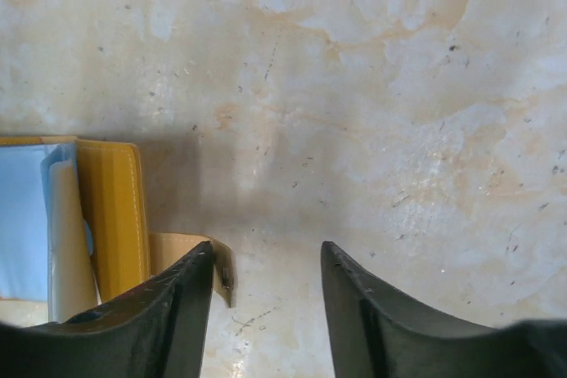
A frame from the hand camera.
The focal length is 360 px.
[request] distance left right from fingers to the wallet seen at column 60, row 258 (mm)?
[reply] The left/right gap between the gripper fingers and the wallet seen at column 60, row 258 measures 104 millimeters to the left.
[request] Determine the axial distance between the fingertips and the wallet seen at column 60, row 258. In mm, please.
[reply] To be level with the wallet seen at column 60, row 258, the gripper must still advance 10 millimeters.
